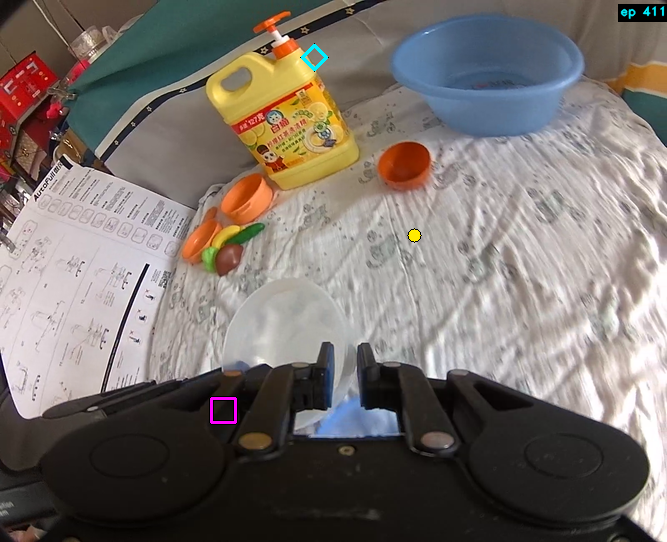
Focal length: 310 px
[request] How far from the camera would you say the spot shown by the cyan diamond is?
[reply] 17.8 inches
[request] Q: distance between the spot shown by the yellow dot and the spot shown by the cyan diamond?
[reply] 15.4 inches
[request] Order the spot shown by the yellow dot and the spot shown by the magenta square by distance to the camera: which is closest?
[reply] The spot shown by the magenta square
